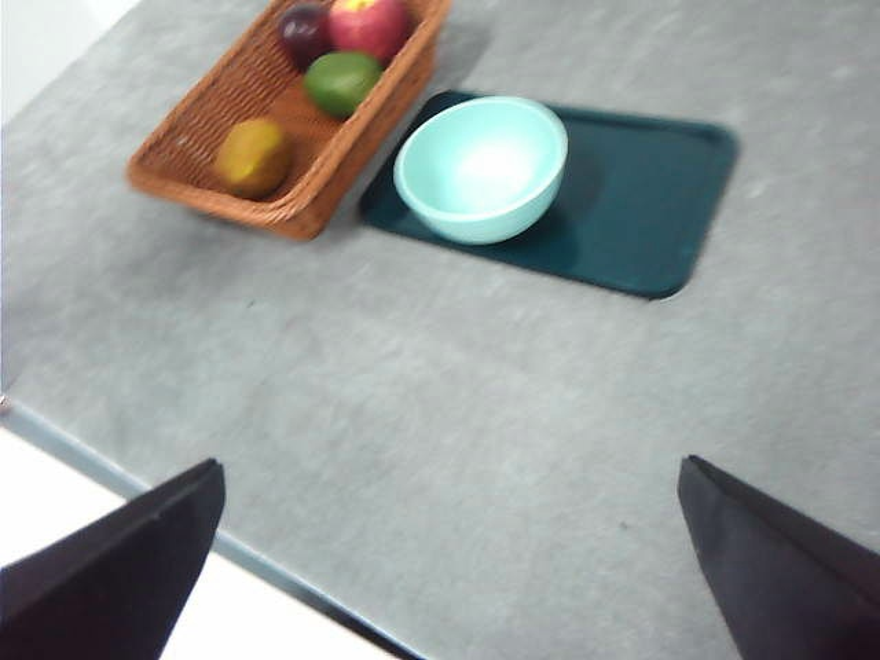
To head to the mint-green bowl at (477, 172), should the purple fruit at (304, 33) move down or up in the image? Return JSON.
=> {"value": "down"}
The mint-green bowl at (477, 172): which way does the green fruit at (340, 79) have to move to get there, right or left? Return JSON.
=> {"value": "right"}
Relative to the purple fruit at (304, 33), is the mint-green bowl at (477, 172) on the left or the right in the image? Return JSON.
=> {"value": "right"}
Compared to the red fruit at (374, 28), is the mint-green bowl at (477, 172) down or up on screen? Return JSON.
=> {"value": "down"}
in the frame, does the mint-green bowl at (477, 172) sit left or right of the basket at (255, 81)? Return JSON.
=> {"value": "right"}
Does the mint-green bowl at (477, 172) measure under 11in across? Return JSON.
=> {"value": true}
